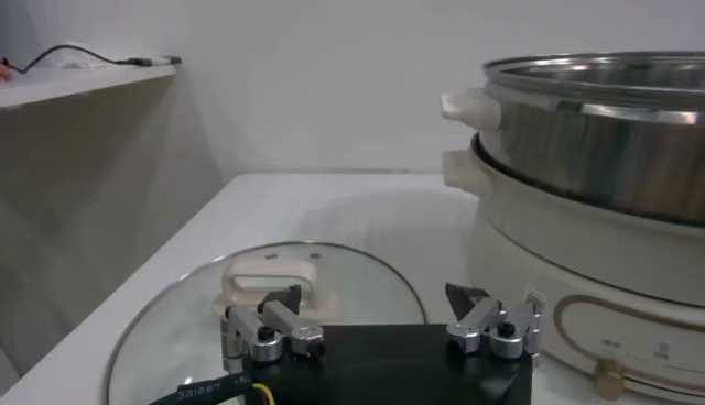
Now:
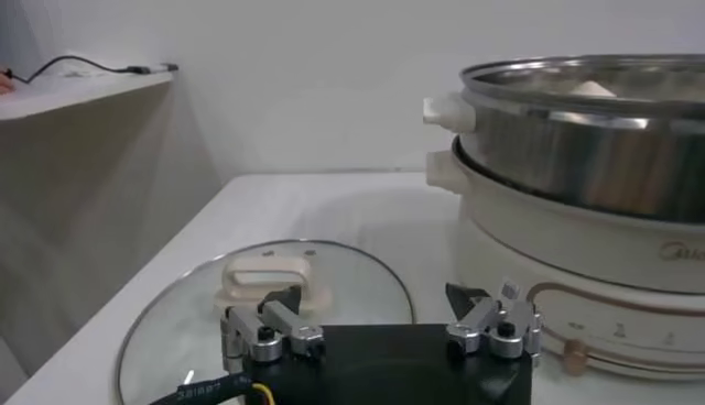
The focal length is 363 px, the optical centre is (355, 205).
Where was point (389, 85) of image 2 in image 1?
[399, 83]
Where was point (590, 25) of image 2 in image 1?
[610, 24]
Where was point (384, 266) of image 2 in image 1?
[394, 271]
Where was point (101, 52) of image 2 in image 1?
[103, 44]
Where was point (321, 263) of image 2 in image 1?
[327, 267]
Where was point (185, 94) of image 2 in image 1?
[188, 88]
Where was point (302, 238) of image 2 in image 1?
[307, 240]
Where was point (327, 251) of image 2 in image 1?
[334, 254]
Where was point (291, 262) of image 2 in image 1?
[295, 266]
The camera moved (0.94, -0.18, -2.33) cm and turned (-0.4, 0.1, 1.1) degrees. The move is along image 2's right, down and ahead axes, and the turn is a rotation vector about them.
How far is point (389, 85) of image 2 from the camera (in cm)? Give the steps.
Same point in image 1: (399, 83)
Lens distortion: small
Corrected for the turn = (399, 83) rotated by (0.4, -0.1, -1.1) degrees = (396, 79)
Disparity in x = 396 - 389 = 7 px, too small to triangulate
Estimated depth ≈ 65.1 cm
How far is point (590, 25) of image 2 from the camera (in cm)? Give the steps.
Same point in image 1: (610, 24)
Lens distortion: small
Corrected for the turn = (610, 24) rotated by (0.4, -0.1, -1.1) degrees = (606, 16)
Disparity in x = 606 - 590 = 16 px
Pixels from centre = 606 - 355 = 251 px
Depth = (focal length · move right - pixels from centre · move ahead) / disparity = (363 · 0.94 - 251 · (-2.33)) / 16 = (341.22 - (-584.83)) / 16 = 926.05 / 16 = 57.9 cm
